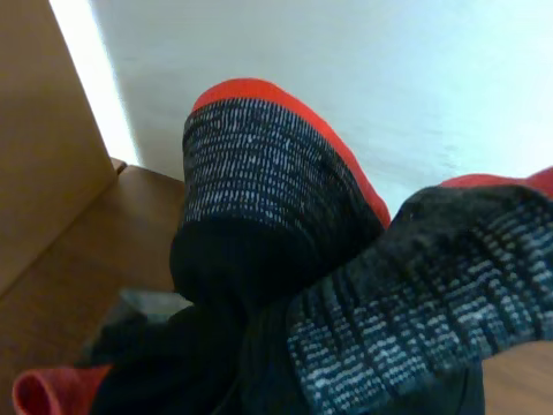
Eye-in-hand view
the surface at x=464, y=31 depth estimate	26.5 cm.
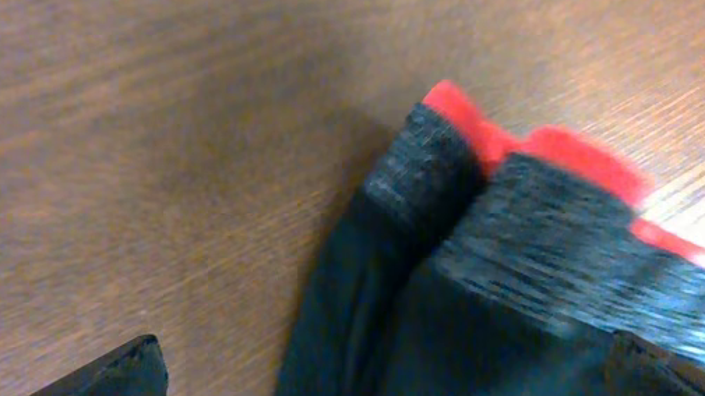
the surface at x=275, y=74 depth estimate	18.1 cm.
